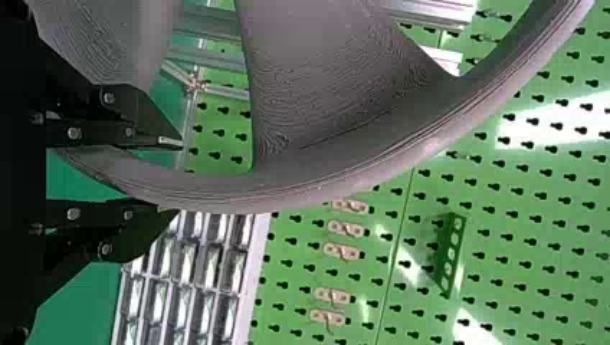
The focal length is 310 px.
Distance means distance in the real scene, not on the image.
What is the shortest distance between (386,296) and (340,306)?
102 millimetres

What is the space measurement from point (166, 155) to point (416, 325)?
0.635 metres

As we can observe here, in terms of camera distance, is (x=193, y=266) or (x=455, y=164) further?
(x=455, y=164)

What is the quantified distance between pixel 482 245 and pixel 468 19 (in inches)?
22.08

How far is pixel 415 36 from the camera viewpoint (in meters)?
0.650

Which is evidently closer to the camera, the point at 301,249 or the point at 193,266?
the point at 193,266

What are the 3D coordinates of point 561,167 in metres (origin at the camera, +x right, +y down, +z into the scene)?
(0.535, -0.017, 0.644)

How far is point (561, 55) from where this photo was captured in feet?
2.095

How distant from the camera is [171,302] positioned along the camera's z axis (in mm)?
532

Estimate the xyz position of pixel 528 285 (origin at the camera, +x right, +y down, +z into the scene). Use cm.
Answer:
(47.3, 23.5, 65.4)

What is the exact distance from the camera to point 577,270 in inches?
25.54

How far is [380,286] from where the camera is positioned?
0.667m

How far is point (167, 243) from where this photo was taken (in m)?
0.526

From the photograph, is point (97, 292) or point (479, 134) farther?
point (479, 134)

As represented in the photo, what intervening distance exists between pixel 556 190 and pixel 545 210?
0.047 metres

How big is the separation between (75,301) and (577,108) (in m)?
0.979

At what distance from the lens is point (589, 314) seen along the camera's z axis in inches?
25.63

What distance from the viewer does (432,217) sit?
0.660 metres

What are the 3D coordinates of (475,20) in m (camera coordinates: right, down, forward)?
(0.353, -0.323, 0.642)

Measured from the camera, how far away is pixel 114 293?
0.536 metres

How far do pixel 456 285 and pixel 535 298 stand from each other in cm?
21.4
